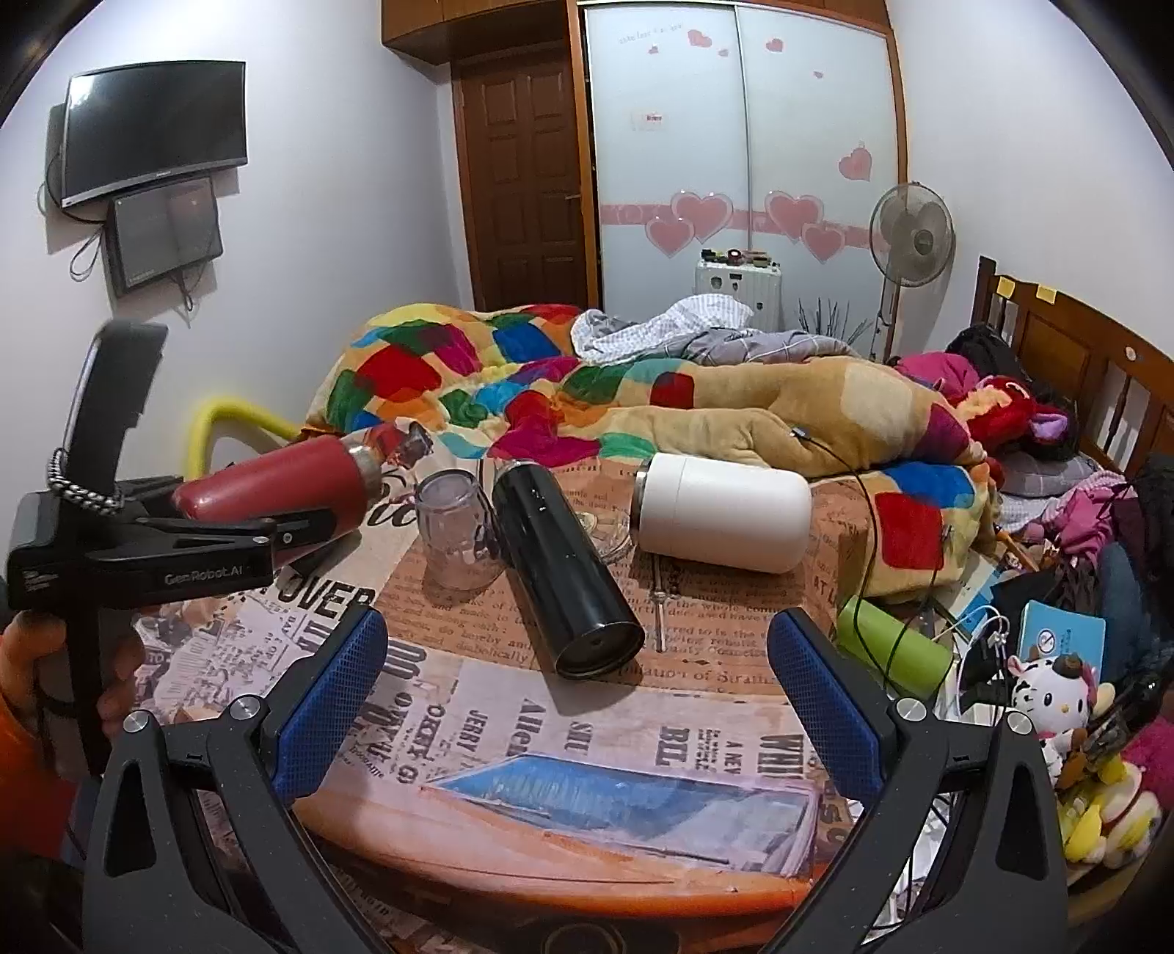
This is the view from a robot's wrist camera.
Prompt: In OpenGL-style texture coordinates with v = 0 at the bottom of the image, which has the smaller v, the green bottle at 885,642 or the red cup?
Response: the green bottle

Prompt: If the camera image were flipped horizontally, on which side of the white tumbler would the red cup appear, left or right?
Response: right

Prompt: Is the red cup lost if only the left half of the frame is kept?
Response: no

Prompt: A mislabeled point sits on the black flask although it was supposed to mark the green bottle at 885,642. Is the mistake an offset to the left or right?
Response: left

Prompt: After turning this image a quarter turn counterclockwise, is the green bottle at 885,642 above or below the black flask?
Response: above

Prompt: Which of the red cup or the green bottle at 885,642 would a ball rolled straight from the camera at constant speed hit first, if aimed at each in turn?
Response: the red cup

